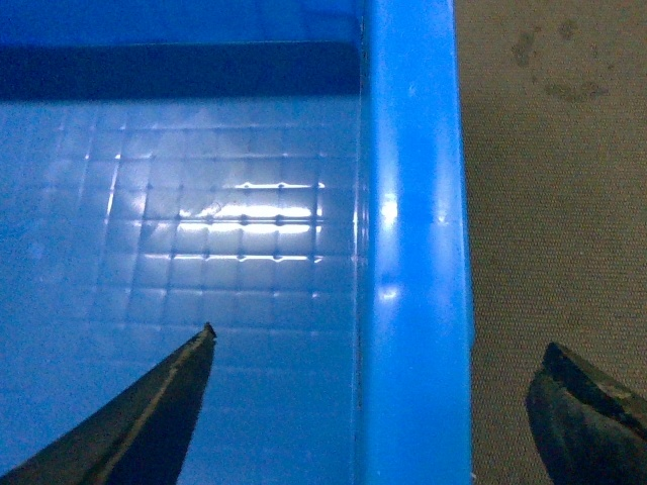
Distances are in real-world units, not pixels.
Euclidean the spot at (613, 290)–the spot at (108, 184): 30.0 cm
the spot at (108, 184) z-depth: 24.9 cm
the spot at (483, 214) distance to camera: 24.0 cm
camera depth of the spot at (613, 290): 22.4 cm
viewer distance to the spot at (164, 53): 27.0 cm
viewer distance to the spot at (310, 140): 24.5 cm
